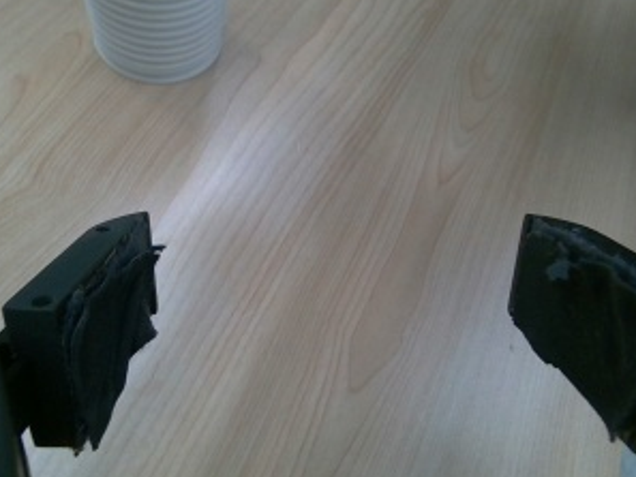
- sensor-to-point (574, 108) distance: 321mm.
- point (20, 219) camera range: 200mm.
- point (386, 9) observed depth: 320mm.
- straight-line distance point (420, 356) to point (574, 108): 215mm.
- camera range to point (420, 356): 219mm.
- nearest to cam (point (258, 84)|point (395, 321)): Point (395, 321).
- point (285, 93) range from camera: 268mm.
